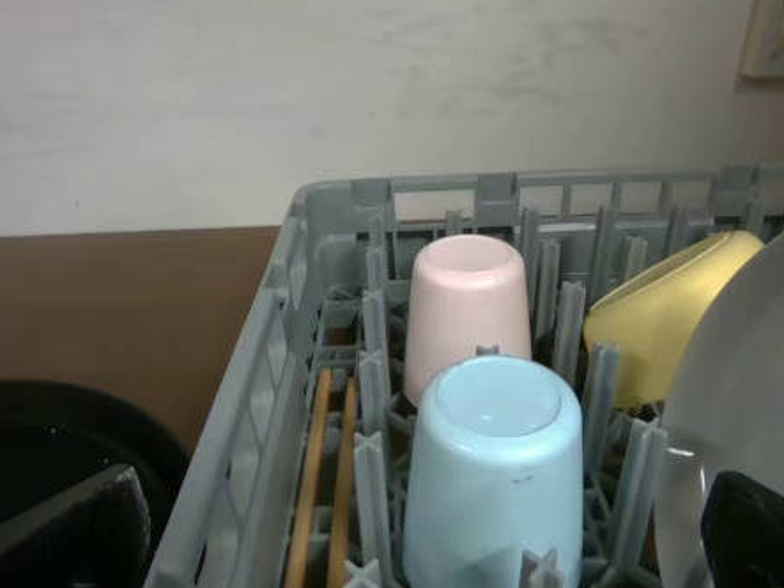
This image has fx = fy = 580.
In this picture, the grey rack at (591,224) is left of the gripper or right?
right
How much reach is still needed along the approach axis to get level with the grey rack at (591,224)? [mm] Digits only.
334
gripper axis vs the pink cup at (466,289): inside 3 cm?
no
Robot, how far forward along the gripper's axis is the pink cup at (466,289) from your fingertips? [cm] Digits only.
19
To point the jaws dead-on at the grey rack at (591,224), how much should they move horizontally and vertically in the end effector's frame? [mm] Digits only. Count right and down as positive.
127, 62
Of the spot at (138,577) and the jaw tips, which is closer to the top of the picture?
the jaw tips
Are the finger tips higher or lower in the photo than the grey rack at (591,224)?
lower
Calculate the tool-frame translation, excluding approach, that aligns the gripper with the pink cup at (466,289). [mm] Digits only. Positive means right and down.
24, 49
